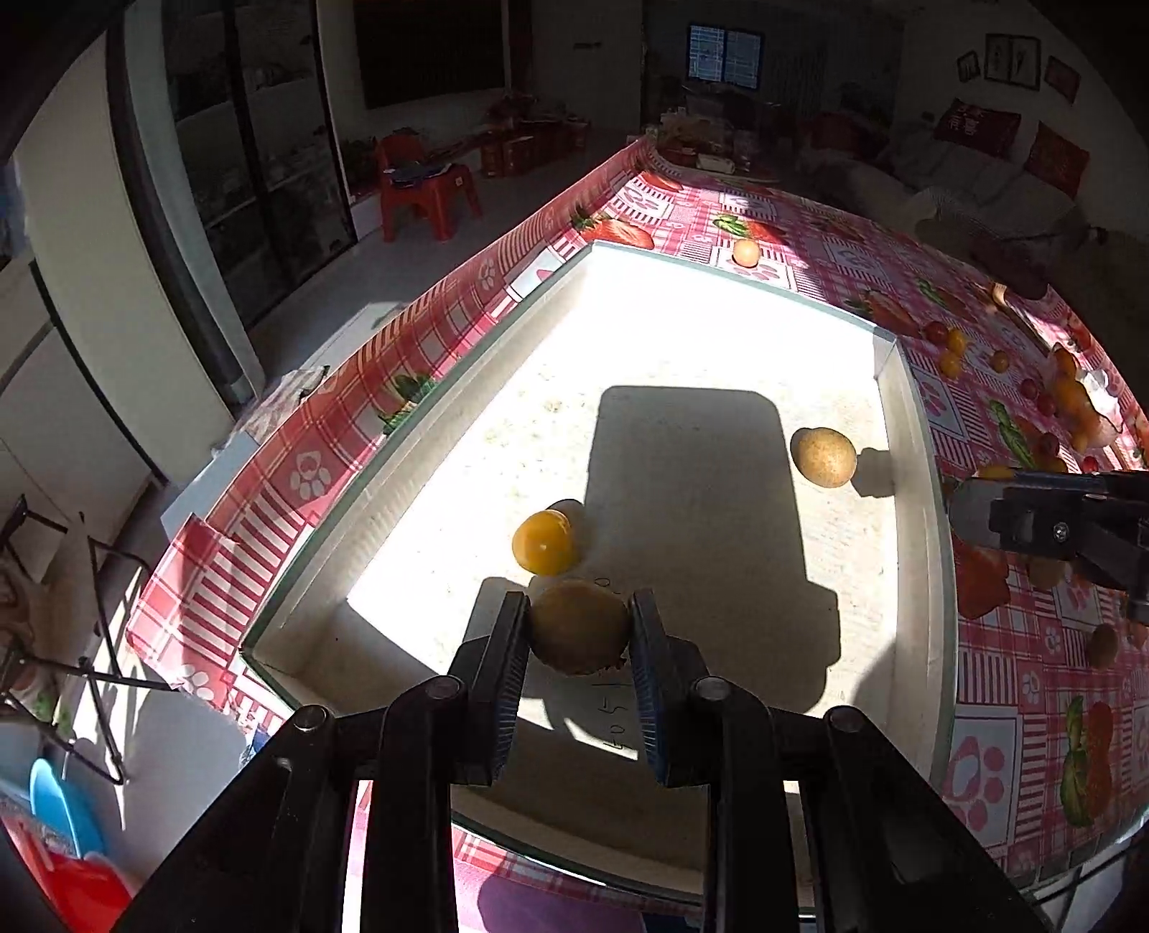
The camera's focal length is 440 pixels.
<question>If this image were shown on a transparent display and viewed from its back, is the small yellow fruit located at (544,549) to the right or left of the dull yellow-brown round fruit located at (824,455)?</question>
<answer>right</answer>
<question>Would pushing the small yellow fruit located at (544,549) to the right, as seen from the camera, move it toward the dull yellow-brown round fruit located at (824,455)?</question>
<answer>yes</answer>
